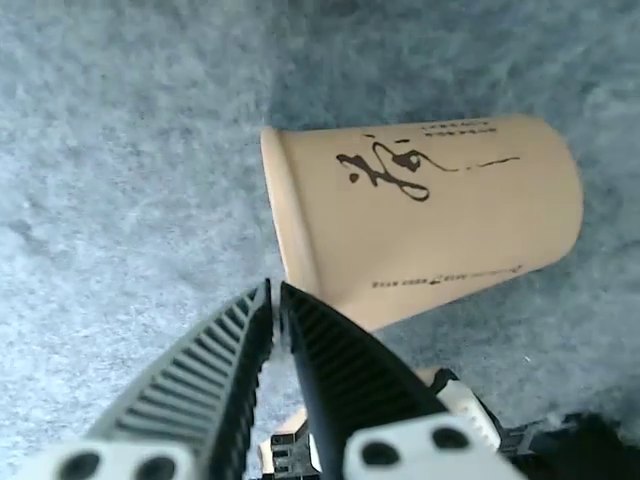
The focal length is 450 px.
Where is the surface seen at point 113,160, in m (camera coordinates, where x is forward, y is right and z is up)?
(0.162, -0.070, 0.027)

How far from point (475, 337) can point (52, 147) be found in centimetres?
21.0

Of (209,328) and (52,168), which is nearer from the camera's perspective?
(209,328)

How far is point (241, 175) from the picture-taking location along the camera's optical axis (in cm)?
16.9

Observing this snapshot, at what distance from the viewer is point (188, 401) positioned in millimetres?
87

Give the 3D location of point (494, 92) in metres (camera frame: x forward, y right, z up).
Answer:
(0.154, 0.062, 0.048)

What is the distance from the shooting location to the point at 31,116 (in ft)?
0.495

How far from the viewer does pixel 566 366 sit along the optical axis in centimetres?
26.1

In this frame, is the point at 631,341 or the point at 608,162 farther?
the point at 631,341

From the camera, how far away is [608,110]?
161mm

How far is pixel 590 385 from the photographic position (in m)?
0.275

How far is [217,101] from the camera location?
15.2 centimetres

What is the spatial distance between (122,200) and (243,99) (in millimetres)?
61

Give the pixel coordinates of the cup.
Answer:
(430, 221)

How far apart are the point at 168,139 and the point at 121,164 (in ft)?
0.066

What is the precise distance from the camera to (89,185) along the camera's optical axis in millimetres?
167
